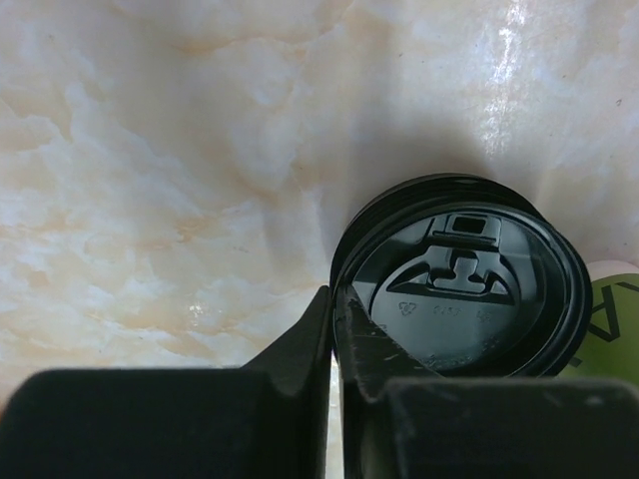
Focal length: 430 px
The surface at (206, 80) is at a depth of 15.0 centimetres.
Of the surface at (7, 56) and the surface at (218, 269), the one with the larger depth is the surface at (218, 269).
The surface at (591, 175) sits 17.6 centimetres from the camera.
